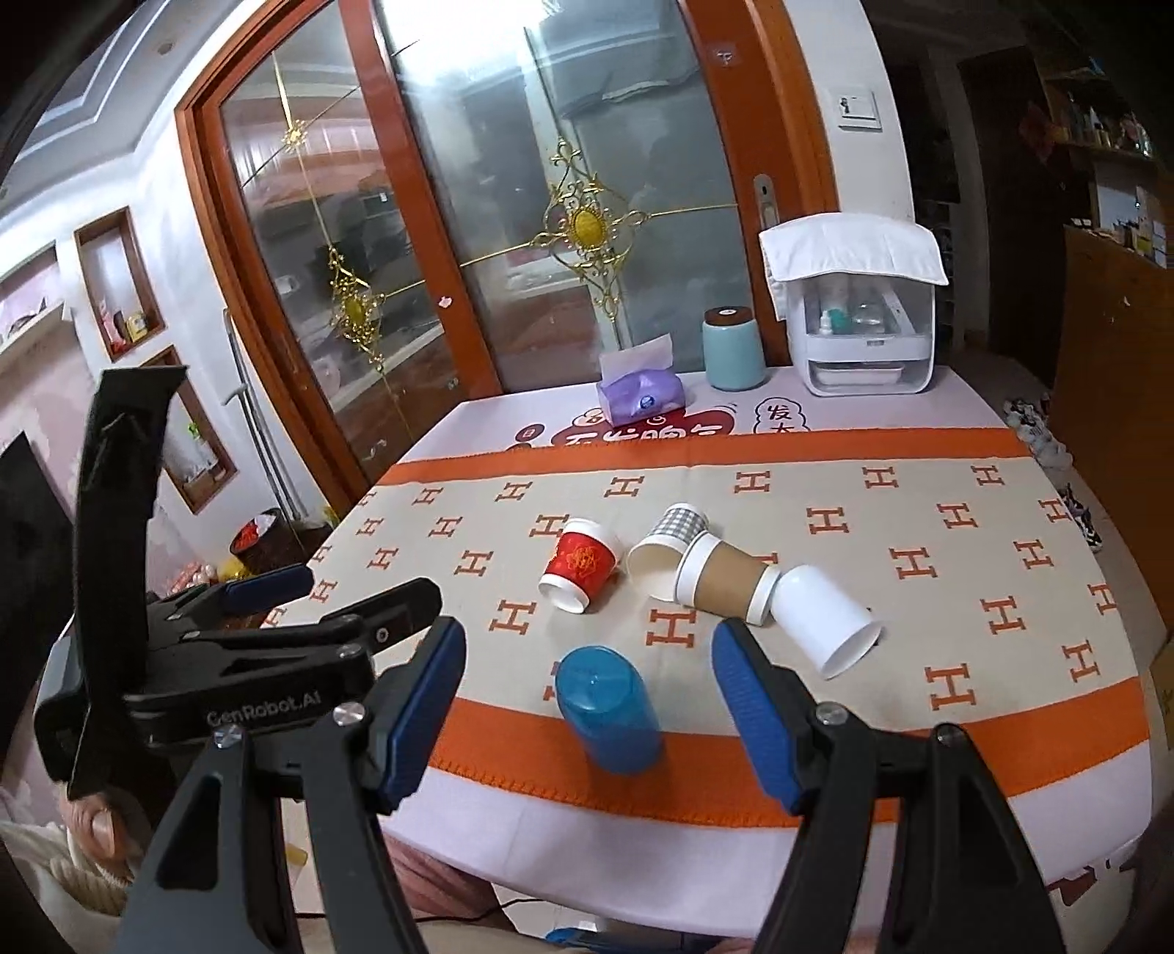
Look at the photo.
Panning which way, left or right, would bring the white cup at (x=830, y=619) through the centre of the view before it exits?
Right
Is the pixel column number of the white cup at (x=830, y=619) lower than that of the image's centre column?
No
